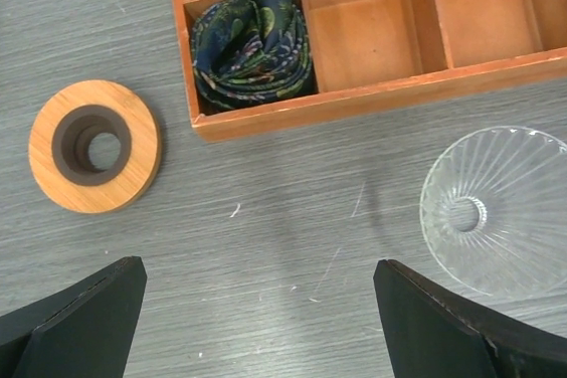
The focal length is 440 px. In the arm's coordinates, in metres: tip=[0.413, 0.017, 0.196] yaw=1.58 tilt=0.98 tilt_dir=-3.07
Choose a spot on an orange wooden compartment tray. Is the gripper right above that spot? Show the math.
Orange wooden compartment tray: at (448, 77)
Spot straight below the gripper: (282, 266)
Error right in the picture ≈ 0.109 m
Error up in the picture ≈ 0.119 m
Picture right, in the arm's axes = (cos(yaw), sin(yaw)) = (cos(1.58), sin(1.58)) = (-0.009, 1.000)
Picture up, in the arm's axes = (-sin(yaw), cos(yaw)) = (-1.000, -0.009)
Move = error right × picture right + error up × picture up = 0.109 × (-0.009, 1.000) + 0.119 × (-1.000, -0.009) = (-0.120, 0.108) m
Goal = tip + move = (0.413, 0.017) + (-0.120, 0.108) = (0.293, 0.125) m
Length of the move = √((-0.120)² + 0.108²) = 0.161 m
Lined up (within 0.02 m)? 0.161 ≥ 0.02, so no
